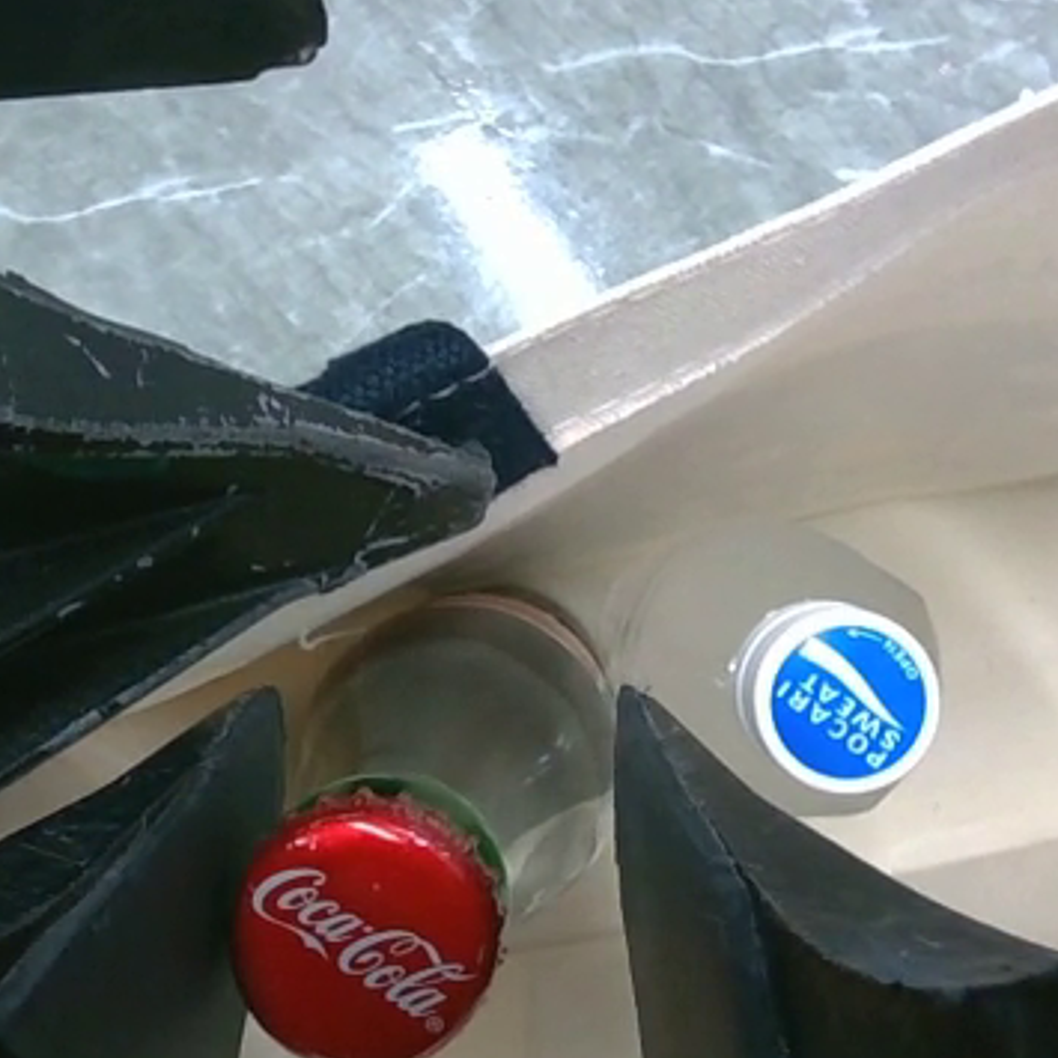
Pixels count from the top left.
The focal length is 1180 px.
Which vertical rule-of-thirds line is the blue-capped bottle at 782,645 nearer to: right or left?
Right.

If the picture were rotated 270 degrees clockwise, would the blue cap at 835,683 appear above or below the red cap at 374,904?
Above.

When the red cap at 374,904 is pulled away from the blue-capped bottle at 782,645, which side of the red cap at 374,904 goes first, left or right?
Left.

